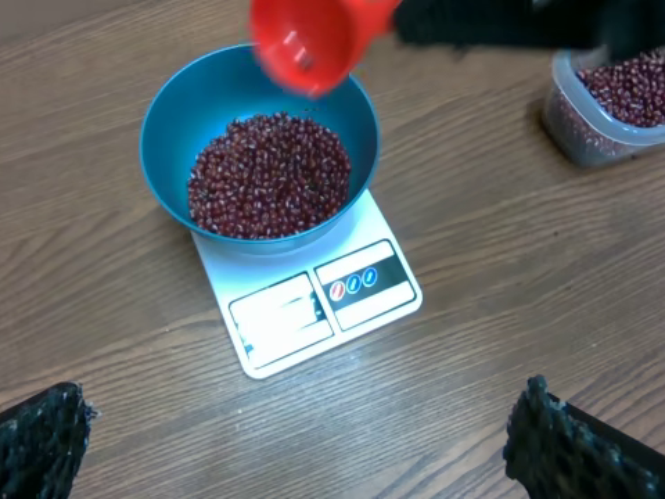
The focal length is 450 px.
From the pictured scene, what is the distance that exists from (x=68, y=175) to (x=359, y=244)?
278 millimetres

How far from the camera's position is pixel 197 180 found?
0.352 metres

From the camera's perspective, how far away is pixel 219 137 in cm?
37.5

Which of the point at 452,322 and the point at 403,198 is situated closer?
the point at 452,322

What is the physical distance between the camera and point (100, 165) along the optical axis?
41.1 cm

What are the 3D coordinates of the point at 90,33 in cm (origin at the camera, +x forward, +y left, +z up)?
(47.2, 26.3, 23.5)

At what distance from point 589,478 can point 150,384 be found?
327 millimetres

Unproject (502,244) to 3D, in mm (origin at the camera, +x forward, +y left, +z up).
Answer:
(403, -148, 4)

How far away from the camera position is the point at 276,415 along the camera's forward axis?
0.337 meters

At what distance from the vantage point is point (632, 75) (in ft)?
1.454

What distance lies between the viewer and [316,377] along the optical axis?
349 mm

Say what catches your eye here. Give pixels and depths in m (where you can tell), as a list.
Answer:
- white scale [326, 300]: 0.355 m
- beans [268, 175]: 0.355 m
- clear tub [635, 96]

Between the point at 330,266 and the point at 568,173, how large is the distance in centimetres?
25.1

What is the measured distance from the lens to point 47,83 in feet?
1.455

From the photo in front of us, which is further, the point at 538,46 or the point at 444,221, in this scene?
the point at 444,221

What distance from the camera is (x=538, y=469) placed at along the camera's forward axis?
9.1cm

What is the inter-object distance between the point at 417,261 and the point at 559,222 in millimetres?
137
